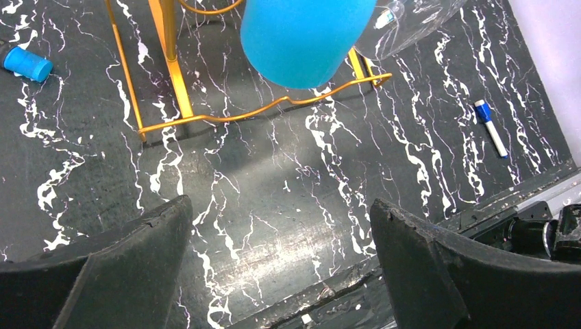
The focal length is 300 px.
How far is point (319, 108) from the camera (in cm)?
42.6
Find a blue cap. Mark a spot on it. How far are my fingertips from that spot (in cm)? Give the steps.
Where the fingertips would meet: at (280, 202), depth ≈ 14.9 cm
Blue cap: at (25, 63), depth ≈ 30.6 cm
Forward = object depth - fingertip depth = 30.6 - 14.9 = 15.7 cm
Right of the fingertips ≈ -27.0 cm
Down from the fingertips ≈ -12.7 cm
Total distance = √(forward² + right² + down²) = √(15.7² + (-27.0)² + (-12.7)²) = 33.7 cm
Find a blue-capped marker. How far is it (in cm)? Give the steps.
Position in the image: (483, 109)
Edges: (479, 100), (501, 157)
Apparent span = √((501 - 479)² + (157 - 100)²) = 61 px
Physical span ≈ 10.9 cm
Distance = focal length · physical span / apparent span = 300 · 10.9 / 61 = 53.6 cm
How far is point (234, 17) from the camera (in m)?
0.407
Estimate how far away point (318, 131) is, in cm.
41.9
